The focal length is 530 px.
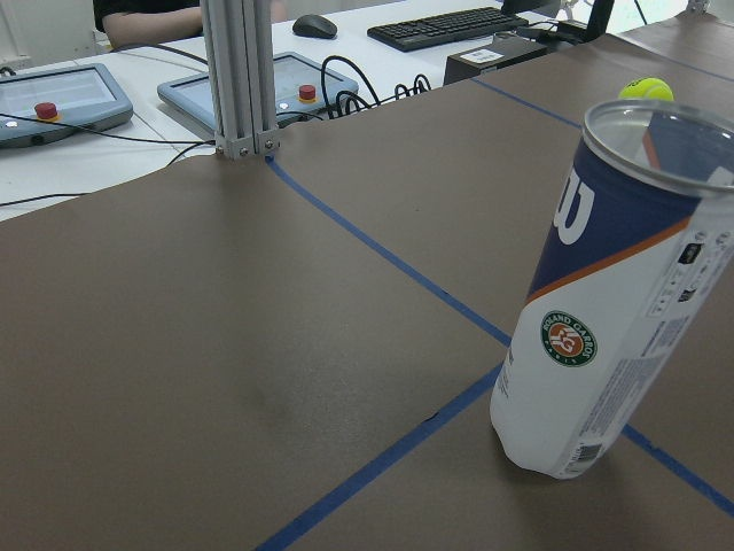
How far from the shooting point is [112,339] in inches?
15.47

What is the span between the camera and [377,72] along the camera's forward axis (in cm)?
110.2

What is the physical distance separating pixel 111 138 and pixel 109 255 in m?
0.45

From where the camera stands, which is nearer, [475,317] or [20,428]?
[20,428]

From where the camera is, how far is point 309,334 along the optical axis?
0.41 meters

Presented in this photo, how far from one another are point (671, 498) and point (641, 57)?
880 millimetres

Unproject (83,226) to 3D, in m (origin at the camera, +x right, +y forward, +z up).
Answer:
(-0.262, 0.491, 0.047)

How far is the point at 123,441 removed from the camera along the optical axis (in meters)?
0.33

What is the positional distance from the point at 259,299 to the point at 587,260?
0.28 meters

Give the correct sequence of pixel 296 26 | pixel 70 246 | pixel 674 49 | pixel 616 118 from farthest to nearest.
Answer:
pixel 296 26
pixel 674 49
pixel 70 246
pixel 616 118

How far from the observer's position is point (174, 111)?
90.4 cm

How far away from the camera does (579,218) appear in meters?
0.23

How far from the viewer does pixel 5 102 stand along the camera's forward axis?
0.84 m

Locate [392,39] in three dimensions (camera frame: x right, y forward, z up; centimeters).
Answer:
(6.0, 123.3, 55.1)

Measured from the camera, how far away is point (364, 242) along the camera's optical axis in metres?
0.50

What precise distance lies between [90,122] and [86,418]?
63.2 centimetres

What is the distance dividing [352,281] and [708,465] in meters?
0.28

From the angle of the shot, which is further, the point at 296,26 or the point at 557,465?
the point at 296,26

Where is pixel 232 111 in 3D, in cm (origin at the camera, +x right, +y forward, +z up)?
(-14.1, 55.8, 17.4)

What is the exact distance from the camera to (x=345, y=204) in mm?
544

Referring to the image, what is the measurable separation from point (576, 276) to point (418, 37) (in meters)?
1.16

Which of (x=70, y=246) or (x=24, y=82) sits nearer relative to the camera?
(x=70, y=246)

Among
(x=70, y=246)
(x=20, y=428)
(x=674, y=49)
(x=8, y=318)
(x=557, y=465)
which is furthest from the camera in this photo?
(x=674, y=49)
